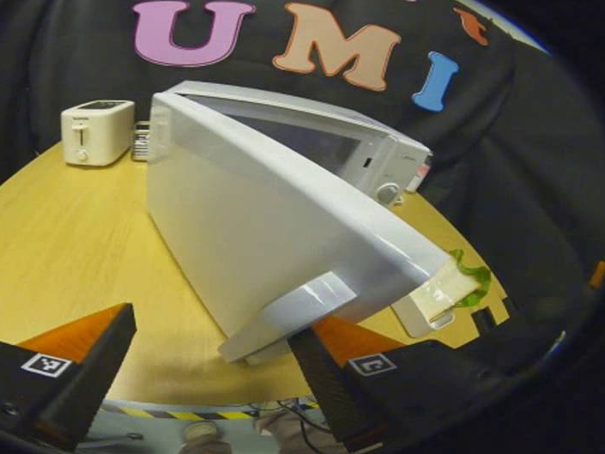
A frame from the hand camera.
Identify the one closer to the camera: the spot at <417, 89> or the spot at <223, 202>.
spot at <223, 202>
closer to camera: the spot at <161, 232> or the spot at <298, 278>?
spot at <298, 278>
Estimate how far from the lens the spot at <87, 326> is. I need it in metres.
0.090
I want to know how far the spot at <417, 89> is from the spot at <223, 202>. I need it in metres.
0.821
